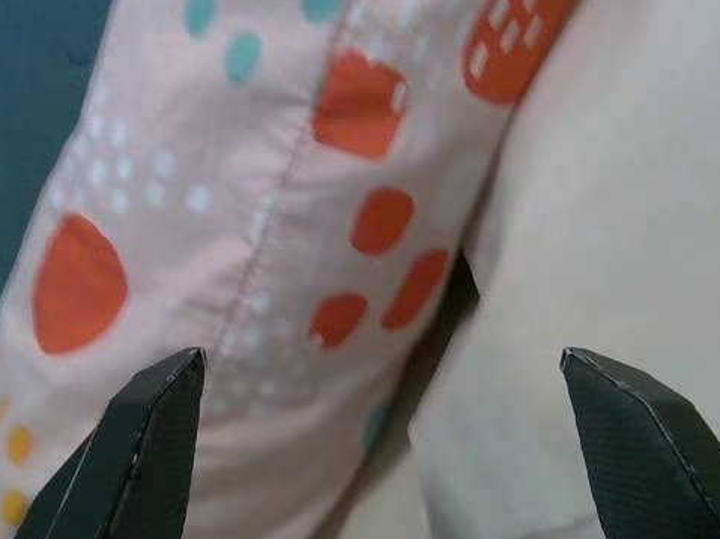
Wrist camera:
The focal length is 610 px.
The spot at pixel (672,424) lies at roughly 82 millimeters from the camera.
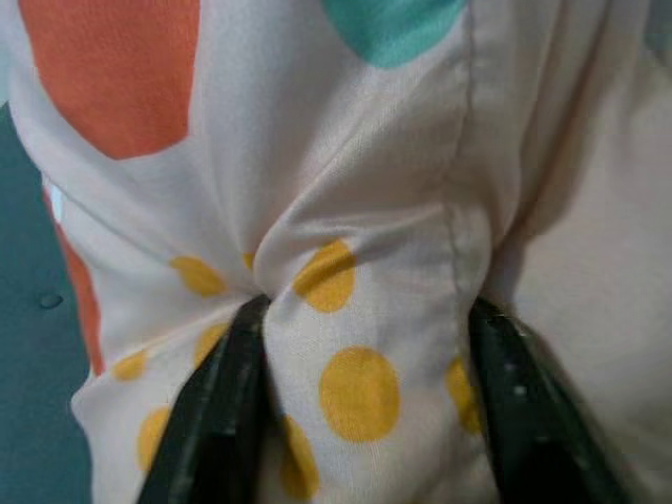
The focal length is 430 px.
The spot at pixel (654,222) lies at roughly 90 millimeters from the camera.
